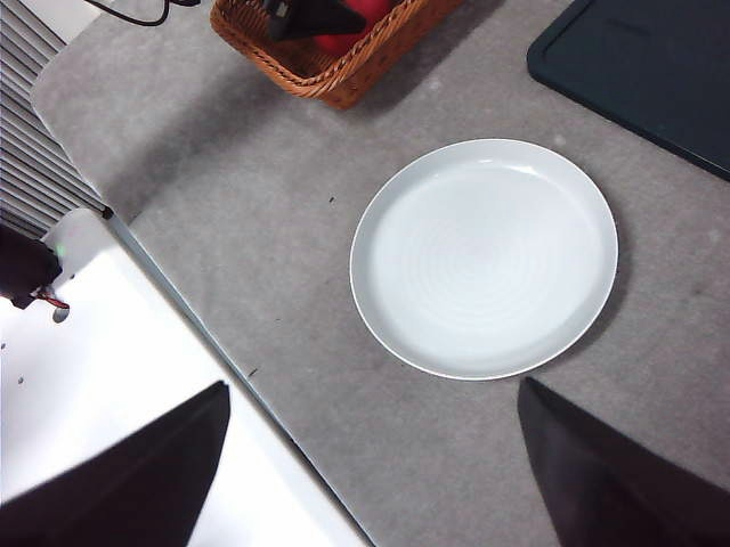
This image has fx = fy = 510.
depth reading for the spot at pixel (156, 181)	20.7 in.
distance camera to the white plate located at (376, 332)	14.3 in.
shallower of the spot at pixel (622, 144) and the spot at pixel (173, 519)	The spot at pixel (173, 519).
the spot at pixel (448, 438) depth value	13.3 in.
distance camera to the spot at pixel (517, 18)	17.9 in.
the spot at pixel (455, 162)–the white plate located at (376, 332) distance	5.9 in.
